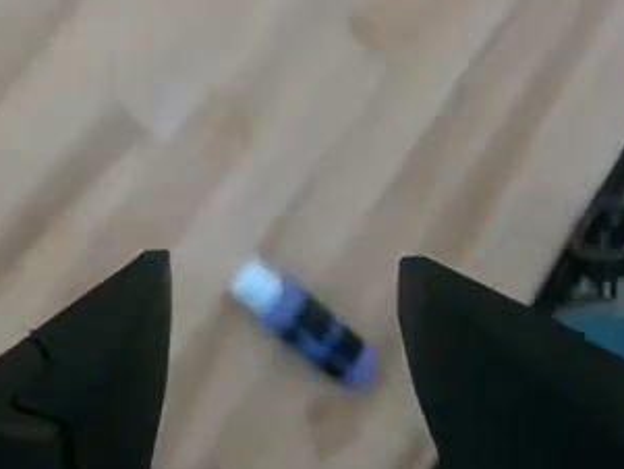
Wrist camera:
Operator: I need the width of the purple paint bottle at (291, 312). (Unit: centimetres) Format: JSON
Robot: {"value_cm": 3.1}
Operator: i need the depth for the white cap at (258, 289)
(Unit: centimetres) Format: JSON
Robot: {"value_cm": 40.3}
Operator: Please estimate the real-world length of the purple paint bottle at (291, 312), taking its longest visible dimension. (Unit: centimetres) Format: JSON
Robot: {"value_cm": 10.6}
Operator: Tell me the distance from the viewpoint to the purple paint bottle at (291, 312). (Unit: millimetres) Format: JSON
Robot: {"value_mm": 402}
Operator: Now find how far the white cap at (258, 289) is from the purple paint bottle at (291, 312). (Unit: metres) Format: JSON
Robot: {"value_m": 0.024}
